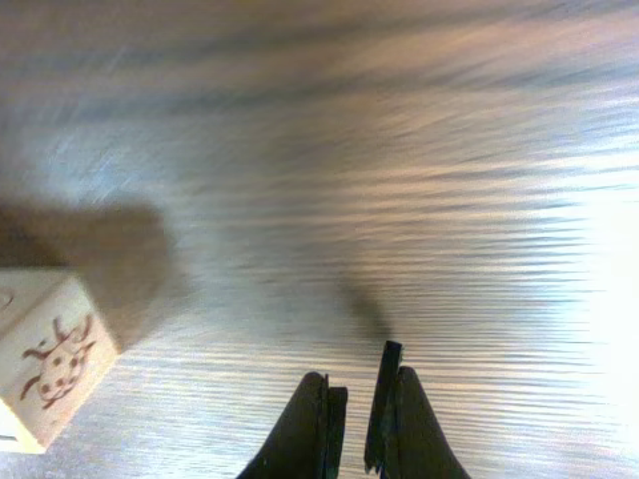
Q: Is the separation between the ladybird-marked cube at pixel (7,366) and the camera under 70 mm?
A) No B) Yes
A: A) No
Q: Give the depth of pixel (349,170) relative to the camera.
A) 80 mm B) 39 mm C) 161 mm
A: A) 80 mm
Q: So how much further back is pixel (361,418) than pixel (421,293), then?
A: 25 mm
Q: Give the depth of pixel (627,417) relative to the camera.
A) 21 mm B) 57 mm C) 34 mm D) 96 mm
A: D) 96 mm
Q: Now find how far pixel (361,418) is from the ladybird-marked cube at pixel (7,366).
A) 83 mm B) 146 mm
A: A) 83 mm
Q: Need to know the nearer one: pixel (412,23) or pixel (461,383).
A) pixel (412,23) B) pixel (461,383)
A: A) pixel (412,23)
